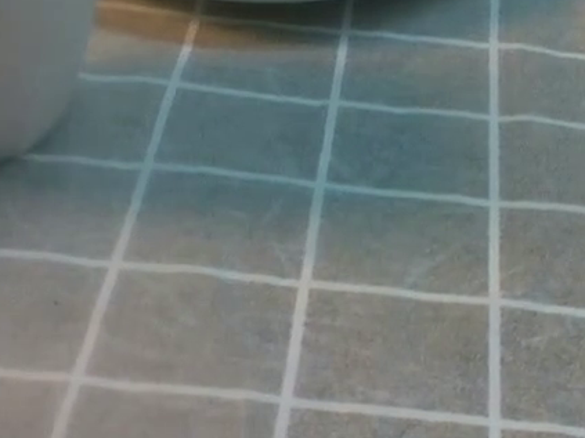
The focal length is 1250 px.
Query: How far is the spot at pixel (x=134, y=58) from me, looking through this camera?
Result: 38.4 cm from the camera.
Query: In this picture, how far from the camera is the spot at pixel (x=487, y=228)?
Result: Looks like 33.4 cm.
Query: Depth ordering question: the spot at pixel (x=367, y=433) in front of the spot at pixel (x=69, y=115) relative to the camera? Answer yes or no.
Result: yes
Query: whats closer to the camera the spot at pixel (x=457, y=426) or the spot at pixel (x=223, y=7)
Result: It's the spot at pixel (x=457, y=426).
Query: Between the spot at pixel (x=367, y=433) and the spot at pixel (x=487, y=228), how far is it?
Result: My estimate is 7.8 cm.
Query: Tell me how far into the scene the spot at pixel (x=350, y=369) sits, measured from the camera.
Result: Close to 29.6 cm.
